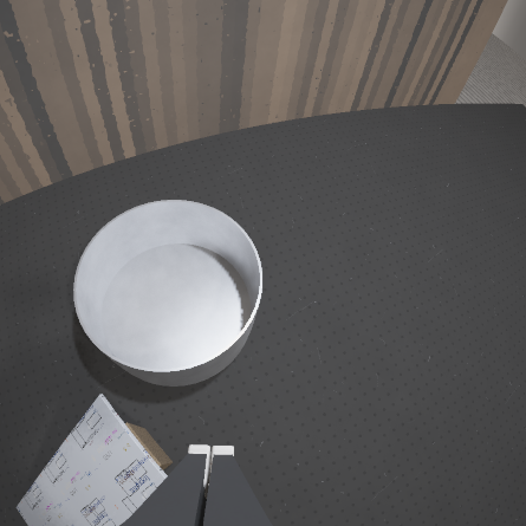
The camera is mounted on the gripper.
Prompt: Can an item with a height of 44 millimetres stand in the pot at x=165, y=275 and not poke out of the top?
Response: yes

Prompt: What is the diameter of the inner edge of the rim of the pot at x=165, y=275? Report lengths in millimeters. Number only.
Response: 189

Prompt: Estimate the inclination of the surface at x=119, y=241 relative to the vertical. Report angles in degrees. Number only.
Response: 1

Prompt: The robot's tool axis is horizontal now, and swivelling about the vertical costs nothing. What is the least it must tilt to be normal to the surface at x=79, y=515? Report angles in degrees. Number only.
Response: 57

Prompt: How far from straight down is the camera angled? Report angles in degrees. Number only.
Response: 31

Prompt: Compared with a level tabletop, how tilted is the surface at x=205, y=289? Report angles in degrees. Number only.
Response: 0

